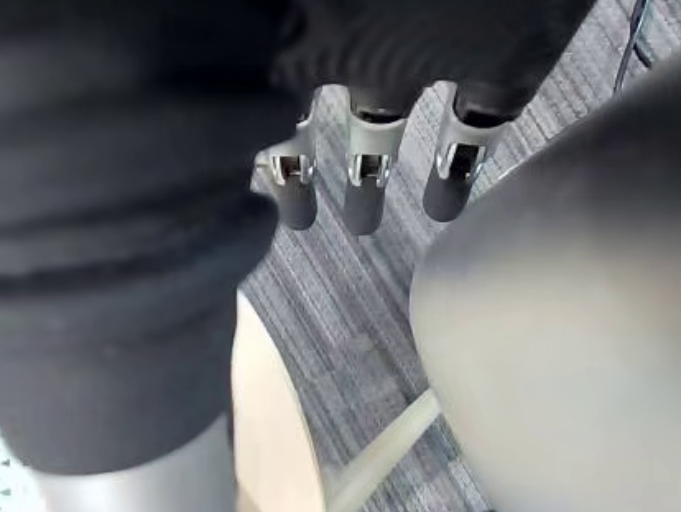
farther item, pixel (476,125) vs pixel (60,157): pixel (476,125)
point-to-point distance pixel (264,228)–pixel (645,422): 6 centimetres
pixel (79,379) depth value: 6 centimetres
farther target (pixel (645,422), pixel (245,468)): pixel (245,468)
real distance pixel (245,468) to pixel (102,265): 26 centimetres
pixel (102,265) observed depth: 5 centimetres
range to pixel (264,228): 6 centimetres
